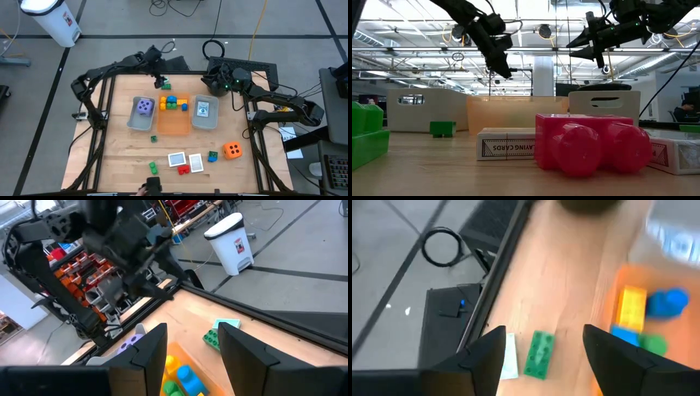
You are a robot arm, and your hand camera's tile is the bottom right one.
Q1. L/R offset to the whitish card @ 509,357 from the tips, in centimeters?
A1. 4 cm left

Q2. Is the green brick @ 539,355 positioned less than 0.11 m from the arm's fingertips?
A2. No

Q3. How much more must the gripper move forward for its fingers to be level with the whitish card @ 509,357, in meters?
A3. 0.12 m

